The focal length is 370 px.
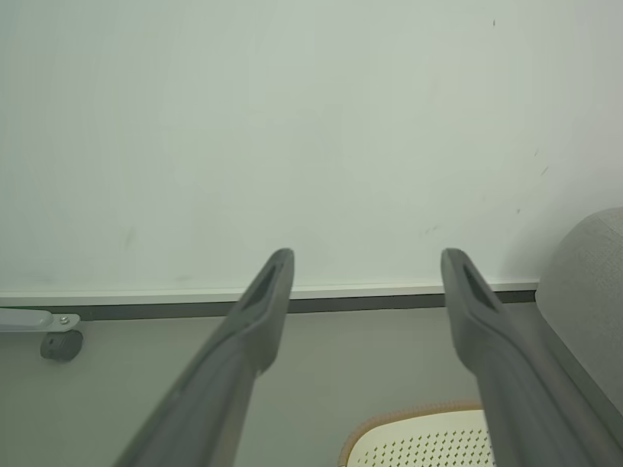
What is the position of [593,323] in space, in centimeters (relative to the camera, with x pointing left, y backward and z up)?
(-45.5, -52.8, -14.5)

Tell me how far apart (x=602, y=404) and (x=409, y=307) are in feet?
1.324

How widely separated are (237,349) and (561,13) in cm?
73.6

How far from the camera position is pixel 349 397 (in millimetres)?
629

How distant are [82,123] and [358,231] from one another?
18.92 inches

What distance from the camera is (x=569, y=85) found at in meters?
0.601

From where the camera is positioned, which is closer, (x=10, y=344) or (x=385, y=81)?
(x=385, y=81)

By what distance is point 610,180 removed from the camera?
692 mm

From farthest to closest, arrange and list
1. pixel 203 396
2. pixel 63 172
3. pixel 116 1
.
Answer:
pixel 63 172 → pixel 116 1 → pixel 203 396

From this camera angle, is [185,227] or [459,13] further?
[185,227]

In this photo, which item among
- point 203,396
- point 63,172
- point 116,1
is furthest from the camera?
point 63,172

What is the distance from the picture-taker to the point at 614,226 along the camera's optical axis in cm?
53.8

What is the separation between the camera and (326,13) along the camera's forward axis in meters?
0.548

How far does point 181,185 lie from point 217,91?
0.559ft

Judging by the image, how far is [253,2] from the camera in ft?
1.774

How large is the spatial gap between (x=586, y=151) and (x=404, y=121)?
38.5 centimetres

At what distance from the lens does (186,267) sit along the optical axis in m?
0.734

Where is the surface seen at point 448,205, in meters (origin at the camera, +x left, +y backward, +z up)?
(-0.271, -0.703, 0.056)

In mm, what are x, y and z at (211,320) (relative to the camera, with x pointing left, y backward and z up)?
(198, -773, -178)

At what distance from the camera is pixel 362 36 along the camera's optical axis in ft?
1.846

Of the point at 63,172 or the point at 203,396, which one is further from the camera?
the point at 63,172

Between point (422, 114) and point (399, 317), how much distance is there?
43.0cm

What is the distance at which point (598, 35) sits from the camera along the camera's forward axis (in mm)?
562
